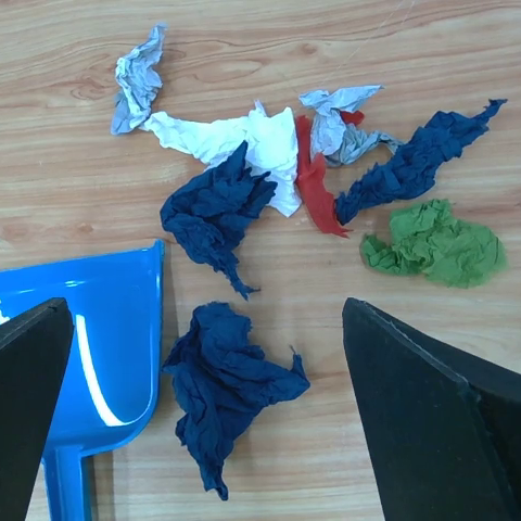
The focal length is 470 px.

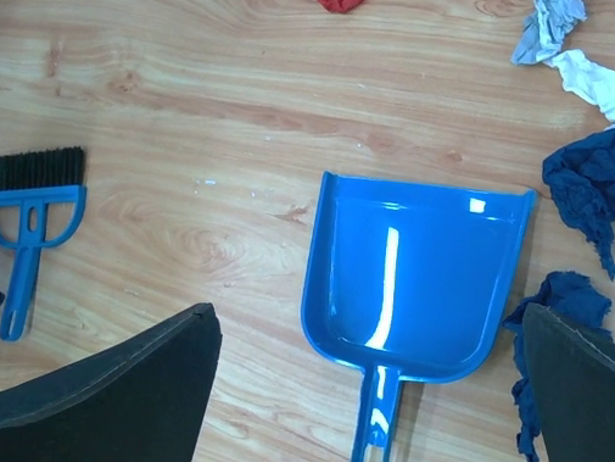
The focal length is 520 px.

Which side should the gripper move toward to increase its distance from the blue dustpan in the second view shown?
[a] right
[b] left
[b]
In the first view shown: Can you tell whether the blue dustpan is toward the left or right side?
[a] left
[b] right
[a]
